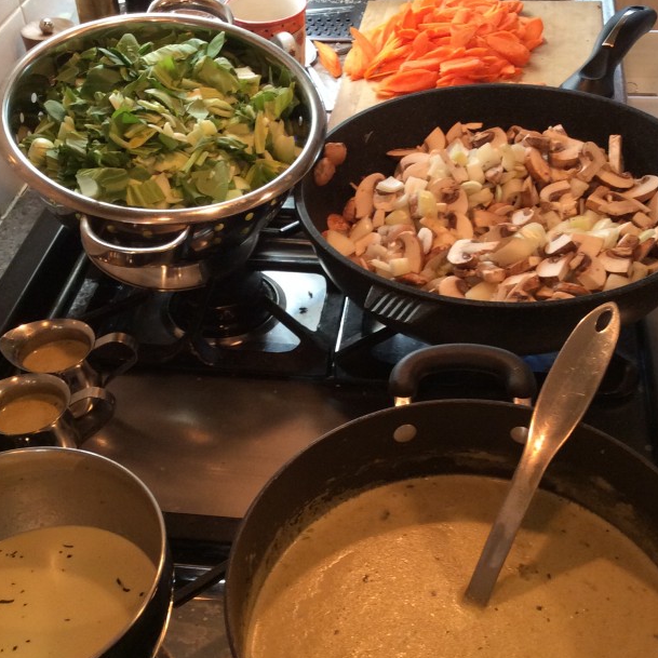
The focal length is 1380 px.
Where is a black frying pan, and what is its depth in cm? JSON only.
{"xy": [528, 113], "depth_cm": 109.5}
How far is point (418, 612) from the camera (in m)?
0.803
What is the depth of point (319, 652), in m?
0.785
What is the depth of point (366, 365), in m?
0.969
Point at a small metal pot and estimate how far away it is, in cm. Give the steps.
Location: (150, 229)
Edges: (4, 82), (267, 222)
Span in pixels = √((267 − 4)² + (222 − 82)²) = 298 px
Physical span ≈ 20.4 cm
Depth = focal length × physical span / span in pixels = 1380 × 20.4 / 298 = 94.5 cm
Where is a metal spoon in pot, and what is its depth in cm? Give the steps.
Location: (548, 433)
Edges: (472, 602), (609, 303)
Span in pixels = √((609 − 472)² + (602 − 303)²) = 329 px
Physical span ≈ 18.7 cm
Depth = focal length × physical span / span in pixels = 1380 × 18.7 / 329 = 78.4 cm
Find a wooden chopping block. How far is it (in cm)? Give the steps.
Location: (542, 64)
Edges: (343, 77), (602, 26)
Span in pixels = √((602 − 343)² + (77 − 26)²) = 264 px
Physical span ≈ 25.1 cm
Depth = focal length × physical span / span in pixels = 1380 × 25.1 / 264 = 131.2 cm
